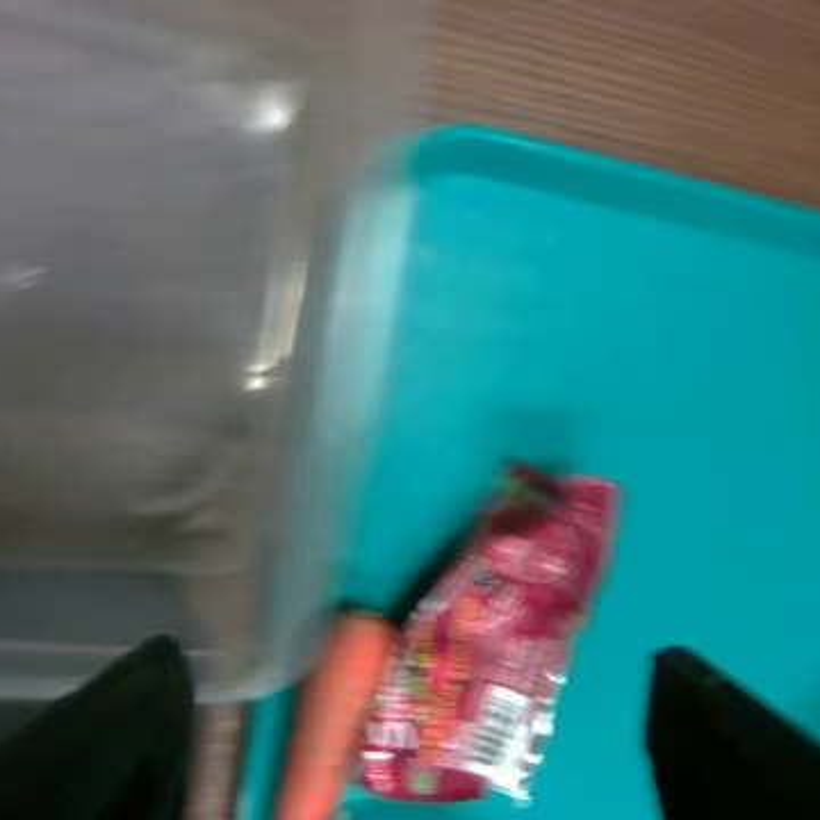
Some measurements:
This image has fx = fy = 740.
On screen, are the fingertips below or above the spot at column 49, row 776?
Above.
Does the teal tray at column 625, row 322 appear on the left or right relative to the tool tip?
Right.
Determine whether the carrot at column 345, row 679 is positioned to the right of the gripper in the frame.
Nope.
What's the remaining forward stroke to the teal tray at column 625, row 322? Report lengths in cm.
Roughly 21.1 cm.
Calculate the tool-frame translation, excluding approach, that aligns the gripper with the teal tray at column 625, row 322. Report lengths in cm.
Right by 8.2 cm; down by 2.6 cm.
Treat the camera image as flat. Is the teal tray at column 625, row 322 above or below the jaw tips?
Above.
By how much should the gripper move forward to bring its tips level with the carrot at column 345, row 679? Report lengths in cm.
Roughly 11.7 cm.
